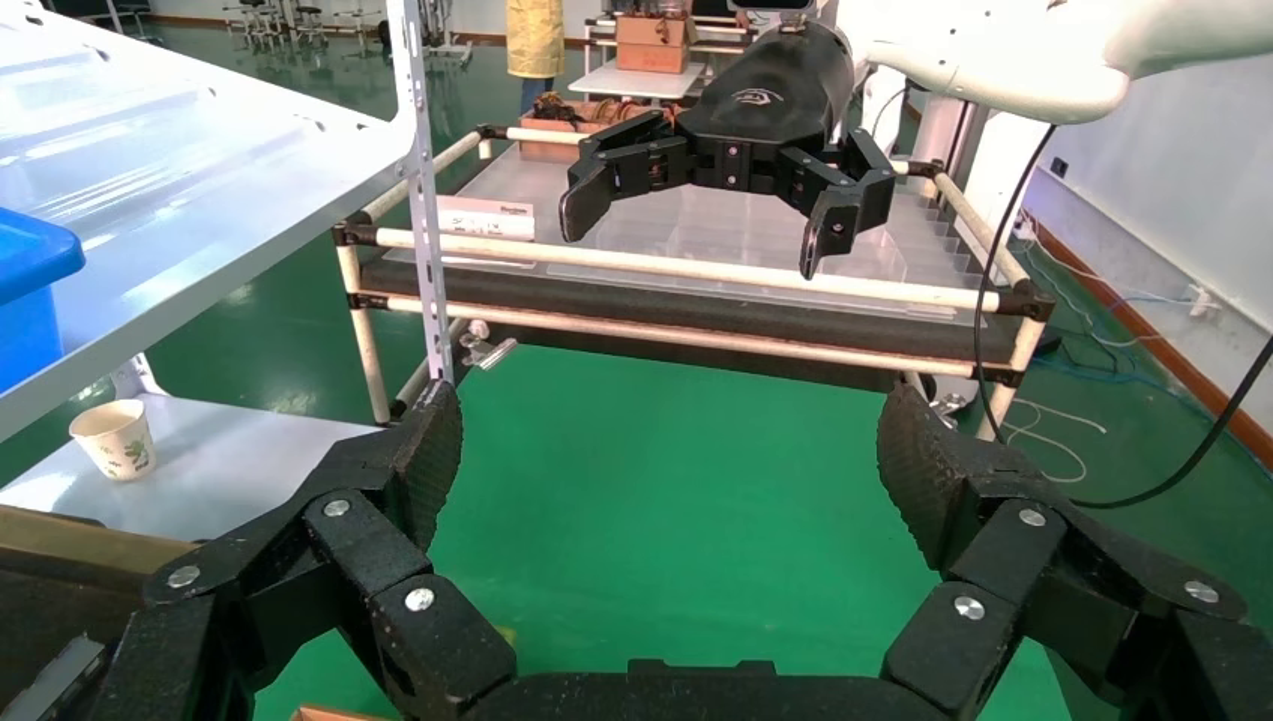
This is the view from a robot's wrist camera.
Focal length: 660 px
Longest side of the paper cup at column 108, row 428 — how long? (in m)
Answer:
0.098
What's the depth of the paper cup at column 108, row 428 in this frame? (in m)
Answer:
0.775
